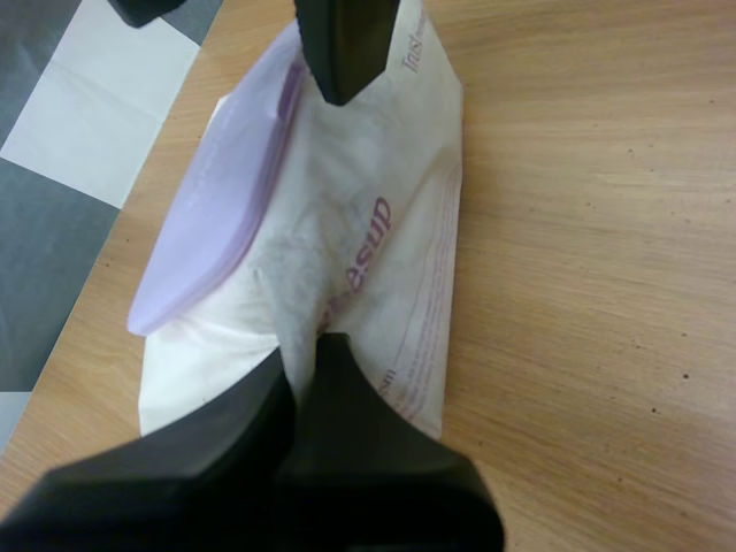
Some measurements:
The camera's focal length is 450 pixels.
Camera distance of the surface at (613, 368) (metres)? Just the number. 0.147
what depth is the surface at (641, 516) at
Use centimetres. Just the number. 13.1
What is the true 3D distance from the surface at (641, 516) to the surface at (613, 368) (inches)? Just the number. 1.7
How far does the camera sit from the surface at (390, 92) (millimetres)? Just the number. 151
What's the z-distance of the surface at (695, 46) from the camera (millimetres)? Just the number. 170
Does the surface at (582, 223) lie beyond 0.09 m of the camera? Yes
